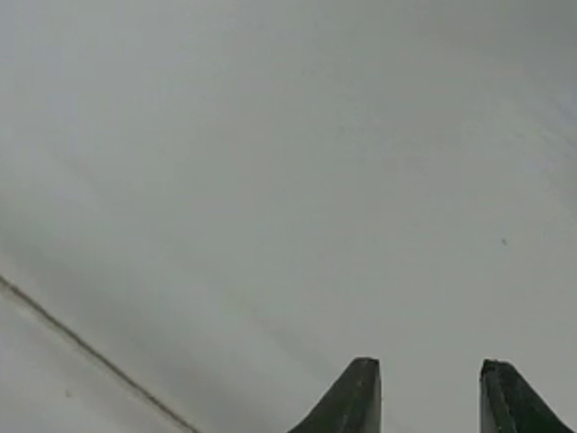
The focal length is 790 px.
> Point column 328, row 64 and point column 56, row 240: which of them is farther from the lens?
point column 56, row 240
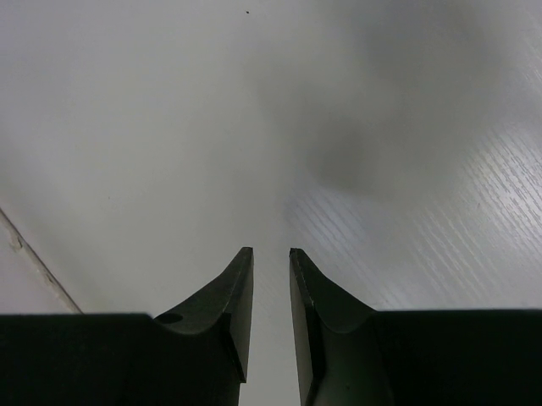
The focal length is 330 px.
> Point column 78, row 117 and point column 438, row 77: which of them is farther from the lens?
point column 78, row 117
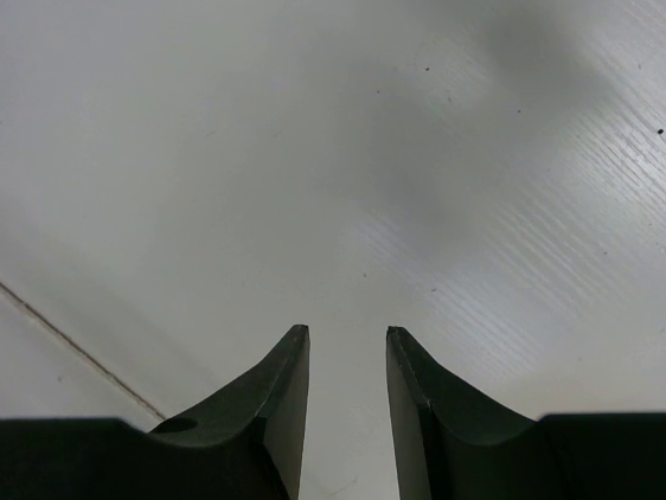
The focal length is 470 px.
> Point column 223, row 396 and point column 68, row 110: which of them is farther from the lens?
point column 68, row 110
